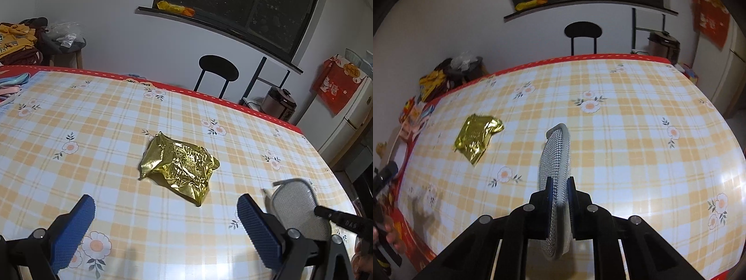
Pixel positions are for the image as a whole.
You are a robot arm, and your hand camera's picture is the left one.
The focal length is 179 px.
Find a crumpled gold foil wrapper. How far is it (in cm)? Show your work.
Location: (180, 165)
Opposite edges: (144, 150), (209, 181)
Size in the image = sqrt((209 - 144)^2 + (181 - 150)^2) = 72 px
Actual size ≈ 12.5 cm
Distance = focal length * actual size / size in the image = 179 * 12.5 / 72 = 31.1 cm
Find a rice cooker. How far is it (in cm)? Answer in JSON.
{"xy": [281, 102], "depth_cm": 112.6}
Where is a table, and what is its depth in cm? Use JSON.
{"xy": [21, 146], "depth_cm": 25.5}
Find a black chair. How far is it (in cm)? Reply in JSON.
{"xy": [217, 70], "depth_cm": 95.6}
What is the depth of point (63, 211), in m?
0.211
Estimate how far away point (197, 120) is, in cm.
44.4
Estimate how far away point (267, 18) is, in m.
1.054
